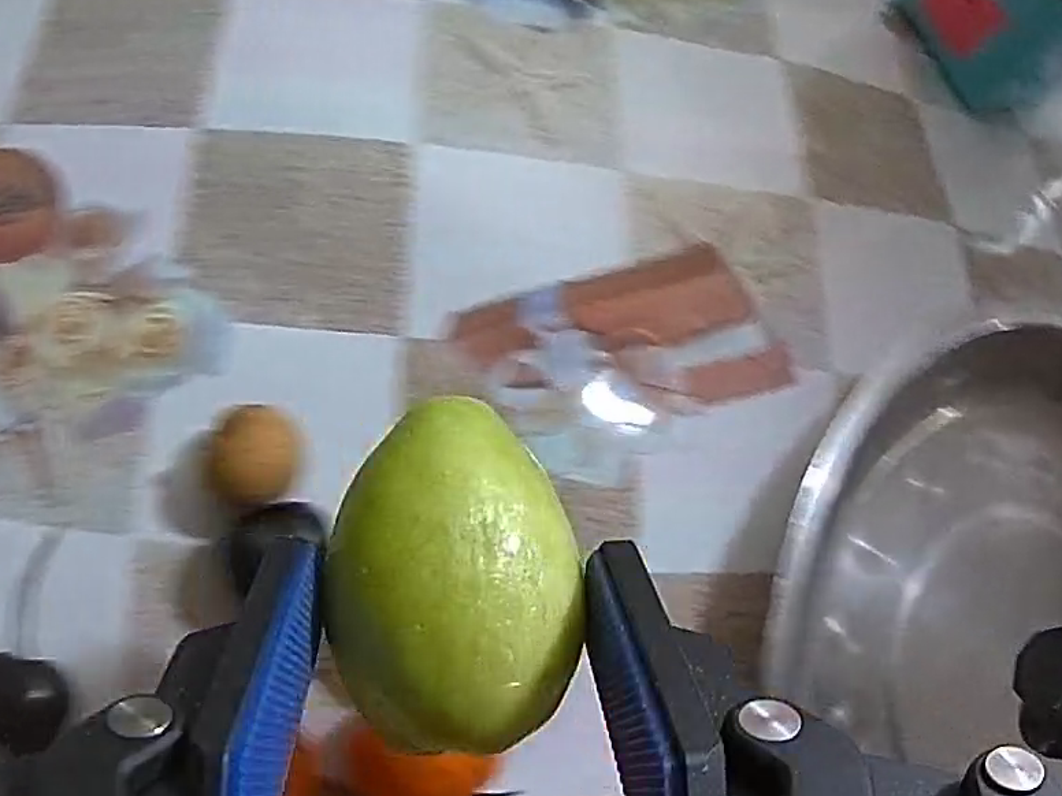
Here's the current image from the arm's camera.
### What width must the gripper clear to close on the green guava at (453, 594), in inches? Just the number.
1.4

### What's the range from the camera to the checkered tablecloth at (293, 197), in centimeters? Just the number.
24.4

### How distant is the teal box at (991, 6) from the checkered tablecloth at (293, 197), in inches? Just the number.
11.0

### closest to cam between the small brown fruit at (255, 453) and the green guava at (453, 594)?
green guava

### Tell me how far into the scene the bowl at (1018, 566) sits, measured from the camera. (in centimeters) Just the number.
23.0

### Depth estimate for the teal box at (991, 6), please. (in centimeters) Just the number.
26.5

